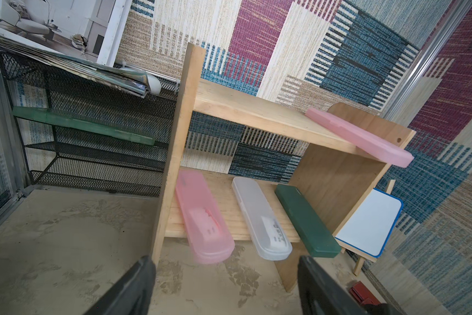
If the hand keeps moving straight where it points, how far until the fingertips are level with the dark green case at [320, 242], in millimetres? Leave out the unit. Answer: 207
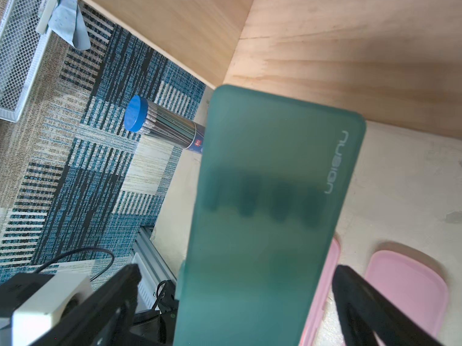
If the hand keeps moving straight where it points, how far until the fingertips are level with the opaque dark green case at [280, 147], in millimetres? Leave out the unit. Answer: 20
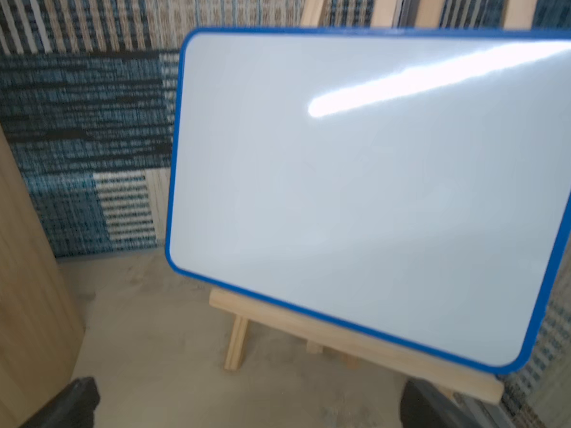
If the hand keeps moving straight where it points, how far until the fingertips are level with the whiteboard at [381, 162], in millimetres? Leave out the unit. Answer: 167
